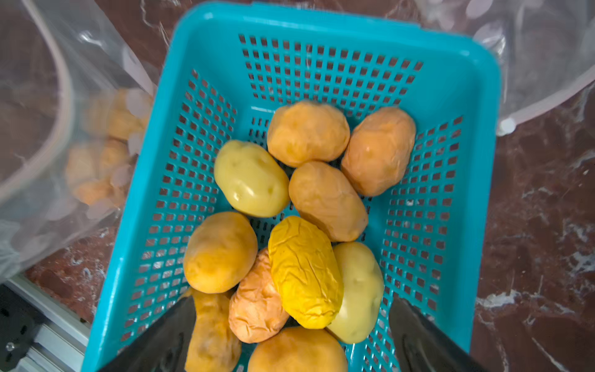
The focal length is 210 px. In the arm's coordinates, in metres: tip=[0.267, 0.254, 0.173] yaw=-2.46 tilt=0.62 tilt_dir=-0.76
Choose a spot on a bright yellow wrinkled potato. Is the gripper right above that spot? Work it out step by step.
Bright yellow wrinkled potato: at (303, 272)
Going straight down, the gripper lands at: (299, 271)
Error right in the picture ≈ 0.003 m
Error up in the picture ≈ 0.000 m
Picture right, in the arm's axes = (cos(yaw), sin(yaw)) = (cos(-2.46), sin(-2.46)) = (-0.777, -0.630)
Picture up, in the arm's axes = (-sin(yaw), cos(yaw)) = (0.630, -0.777)
Move = error right × picture right + error up × picture up = 0.003 × (-0.777, -0.630) + 0.000 × (0.630, -0.777) = (-0.002, -0.002) m
New position = tip + move = (0.267, 0.254) + (-0.002, -0.002) = (0.265, 0.252) m
Length of the move = √((-0.002)² + (-0.002)²) = 0.003 m
Lined up (within 0.02 m)? 0.003 < 0.02, so yes
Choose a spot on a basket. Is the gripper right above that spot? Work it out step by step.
Basket: at (321, 18)
Going straight down, the gripper lands at: (299, 271)
Error right in the picture ≈ 0.019 m
Error up in the picture ≈ 0.189 m
Picture right, in the arm's axes = (cos(yaw), sin(yaw)) = (cos(-2.46), sin(-2.46)) = (-0.777, -0.630)
Picture up, in the arm's axes = (-sin(yaw), cos(yaw)) = (0.630, -0.777)
Move = error right × picture right + error up × picture up = 0.019 × (-0.777, -0.630) + 0.189 × (0.630, -0.777) = (0.104, -0.159) m
New position = tip + move = (0.267, 0.254) + (0.104, -0.159) = (0.371, 0.095) m
Length of the move = √(0.104² + (-0.159)²) = 0.190 m
Lined up (within 0.02 m)? 0.190 ≥ 0.02, so no
